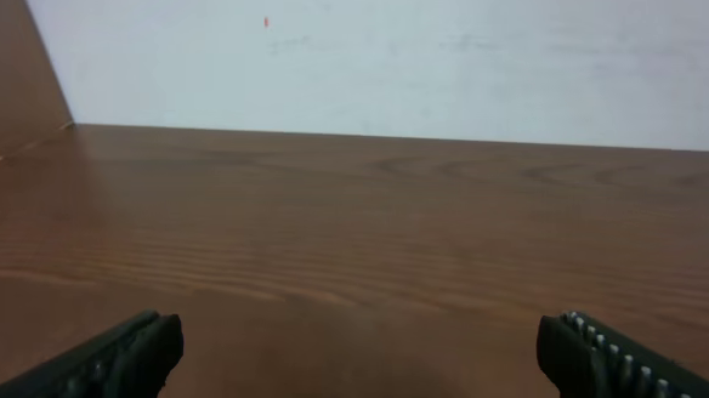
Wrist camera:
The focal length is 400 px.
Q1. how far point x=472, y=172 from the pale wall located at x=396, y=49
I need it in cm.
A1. Estimated: 20.3 cm.

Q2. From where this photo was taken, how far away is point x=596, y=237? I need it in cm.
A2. Roughly 40.0 cm.

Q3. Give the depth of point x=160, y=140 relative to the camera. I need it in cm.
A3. Depth: 60.6 cm.

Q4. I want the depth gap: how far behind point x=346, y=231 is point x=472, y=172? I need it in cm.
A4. I'd say 10.6 cm.

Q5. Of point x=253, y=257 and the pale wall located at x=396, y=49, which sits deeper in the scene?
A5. It would be the pale wall located at x=396, y=49.

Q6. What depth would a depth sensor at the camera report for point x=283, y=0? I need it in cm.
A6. It's 53.1 cm away.

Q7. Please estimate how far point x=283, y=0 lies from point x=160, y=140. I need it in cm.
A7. Just about 27.8 cm.

